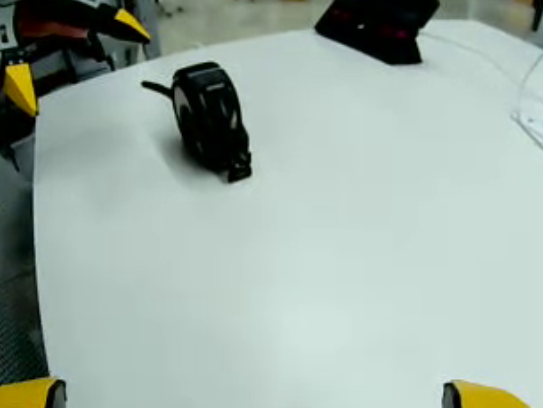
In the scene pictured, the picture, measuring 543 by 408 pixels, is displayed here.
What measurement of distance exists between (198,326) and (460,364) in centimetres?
16.2

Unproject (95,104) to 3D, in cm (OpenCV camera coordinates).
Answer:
(-24.2, -13.8, 46.6)

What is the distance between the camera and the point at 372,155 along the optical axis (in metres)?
0.354

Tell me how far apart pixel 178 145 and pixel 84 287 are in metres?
0.185

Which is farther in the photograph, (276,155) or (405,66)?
(405,66)

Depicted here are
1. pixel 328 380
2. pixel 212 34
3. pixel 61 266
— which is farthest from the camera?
pixel 212 34

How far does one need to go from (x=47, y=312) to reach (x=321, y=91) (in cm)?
39.1

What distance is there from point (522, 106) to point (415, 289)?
0.410 metres

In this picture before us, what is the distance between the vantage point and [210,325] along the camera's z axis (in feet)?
0.720

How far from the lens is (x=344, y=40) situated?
0.619 metres

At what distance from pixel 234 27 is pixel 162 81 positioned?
2.796m

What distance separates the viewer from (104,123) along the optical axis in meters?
0.421

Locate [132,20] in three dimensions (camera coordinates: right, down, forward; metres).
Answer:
(-0.141, -0.188, 0.334)

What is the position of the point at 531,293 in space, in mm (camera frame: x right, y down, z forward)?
(193, 66, 226)

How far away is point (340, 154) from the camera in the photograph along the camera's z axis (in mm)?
355

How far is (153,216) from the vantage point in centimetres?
29.4

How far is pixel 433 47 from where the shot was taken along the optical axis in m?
0.634

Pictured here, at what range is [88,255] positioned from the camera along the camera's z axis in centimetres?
26.1

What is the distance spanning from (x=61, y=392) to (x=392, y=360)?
0.571ft

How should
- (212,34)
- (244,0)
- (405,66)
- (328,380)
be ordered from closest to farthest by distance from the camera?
(328,380)
(405,66)
(212,34)
(244,0)

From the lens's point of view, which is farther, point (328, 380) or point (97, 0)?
point (97, 0)

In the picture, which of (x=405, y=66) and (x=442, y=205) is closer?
(x=442, y=205)

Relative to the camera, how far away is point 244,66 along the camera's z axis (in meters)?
0.533
